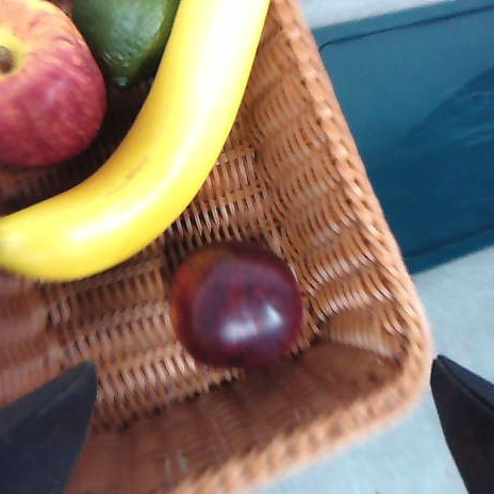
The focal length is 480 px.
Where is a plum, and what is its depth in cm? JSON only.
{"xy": [234, 305], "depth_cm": 20.1}
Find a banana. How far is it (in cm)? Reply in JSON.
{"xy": [129, 182], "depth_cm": 22.1}
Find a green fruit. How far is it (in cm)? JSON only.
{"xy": [129, 33], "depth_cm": 23.1}
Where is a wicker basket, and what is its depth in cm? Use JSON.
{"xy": [364, 256], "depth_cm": 23.2}
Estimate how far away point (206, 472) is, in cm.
19.4
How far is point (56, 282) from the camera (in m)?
0.245
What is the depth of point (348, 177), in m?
0.229
